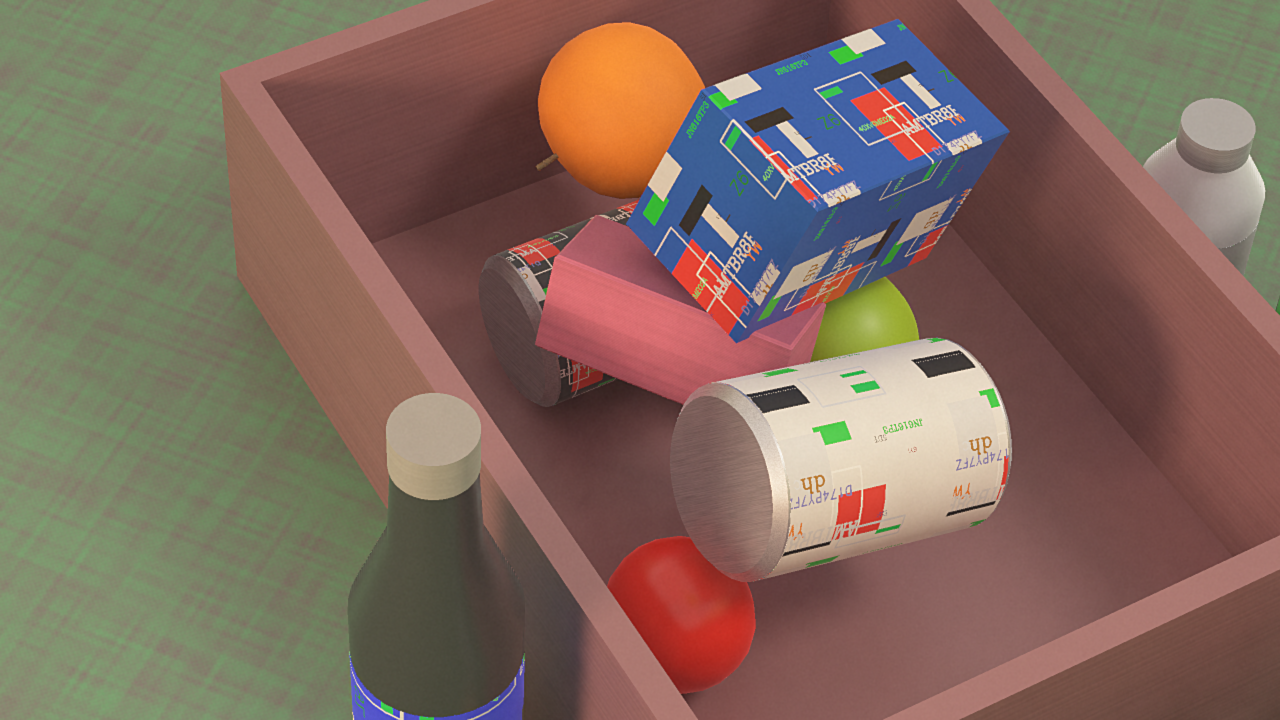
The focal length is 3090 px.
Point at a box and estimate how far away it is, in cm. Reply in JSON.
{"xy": [814, 177], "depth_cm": 112.4}
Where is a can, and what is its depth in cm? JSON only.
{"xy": [839, 457], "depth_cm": 111.1}
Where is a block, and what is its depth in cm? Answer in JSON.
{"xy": [652, 320], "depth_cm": 117.8}
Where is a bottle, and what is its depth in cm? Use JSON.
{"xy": [436, 583], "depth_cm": 100.6}
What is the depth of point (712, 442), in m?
1.13
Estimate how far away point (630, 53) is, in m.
1.26
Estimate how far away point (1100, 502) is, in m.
1.26
